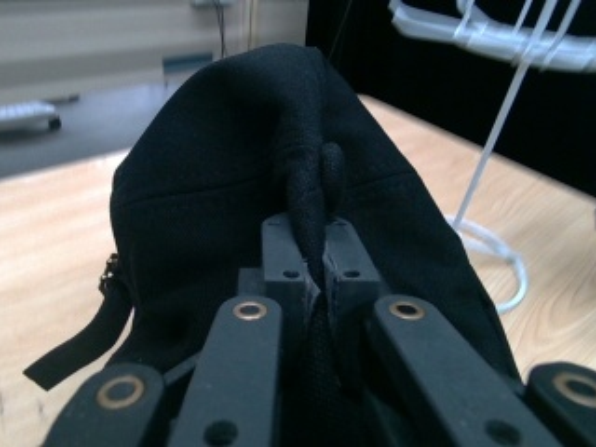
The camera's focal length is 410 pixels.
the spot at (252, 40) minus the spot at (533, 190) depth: 42.5 inches.
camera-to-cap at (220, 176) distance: 5.1 inches.
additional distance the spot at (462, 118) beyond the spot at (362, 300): 44.3 inches.
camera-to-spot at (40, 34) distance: 44.9 inches.
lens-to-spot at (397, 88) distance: 54.1 inches.
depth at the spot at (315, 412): 3.2 inches.
